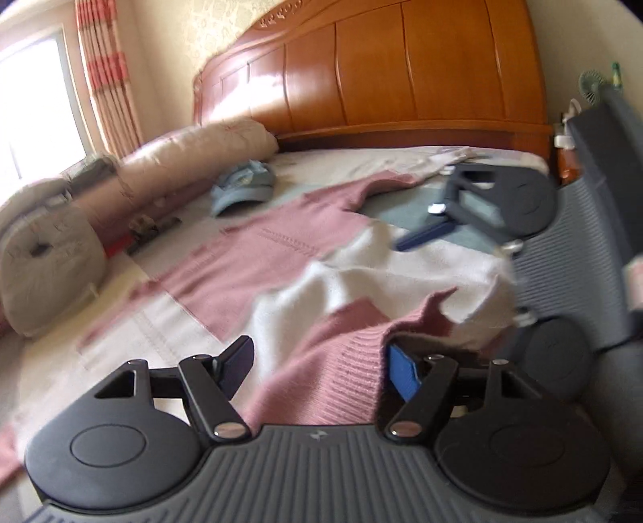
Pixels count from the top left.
The camera's distance to point x=553, y=324 comes out to 11.2 centimeters.
Point x=172, y=314 lies at roughly 35.5 centimeters from the camera.
Seen from the camera, point x=316, y=300 lies further off than point x=107, y=391 by about 21.9 centimeters.
